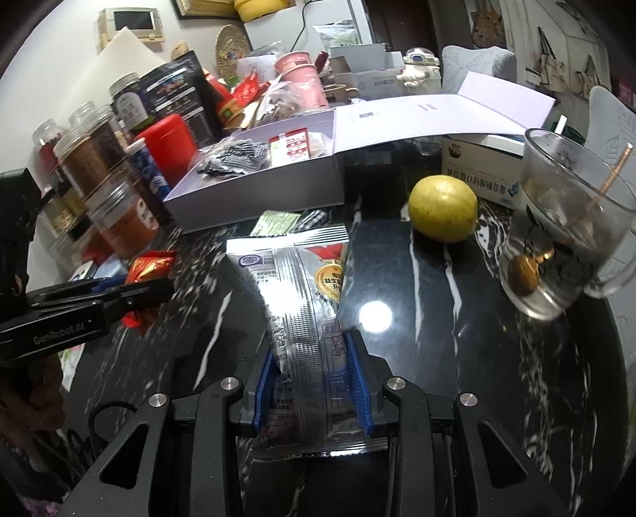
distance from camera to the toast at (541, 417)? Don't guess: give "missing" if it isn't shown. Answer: missing
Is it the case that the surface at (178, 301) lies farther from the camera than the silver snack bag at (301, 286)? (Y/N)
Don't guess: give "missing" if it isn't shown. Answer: Y
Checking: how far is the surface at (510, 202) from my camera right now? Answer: 19 centimeters
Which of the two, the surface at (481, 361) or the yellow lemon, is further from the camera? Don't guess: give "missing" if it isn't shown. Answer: the yellow lemon
